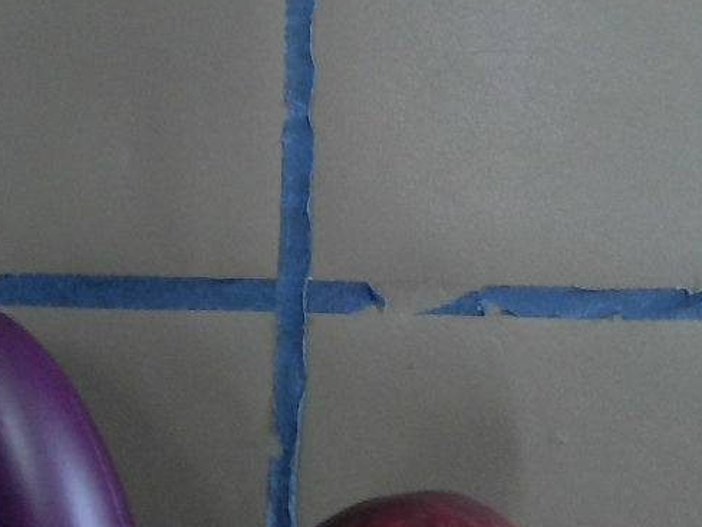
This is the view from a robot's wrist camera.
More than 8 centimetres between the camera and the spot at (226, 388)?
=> yes
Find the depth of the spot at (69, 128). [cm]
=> 21.1 centimetres
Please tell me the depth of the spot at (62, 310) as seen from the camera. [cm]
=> 19.9 centimetres
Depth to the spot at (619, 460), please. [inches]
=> 7.7 inches
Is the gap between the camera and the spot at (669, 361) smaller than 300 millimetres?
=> yes
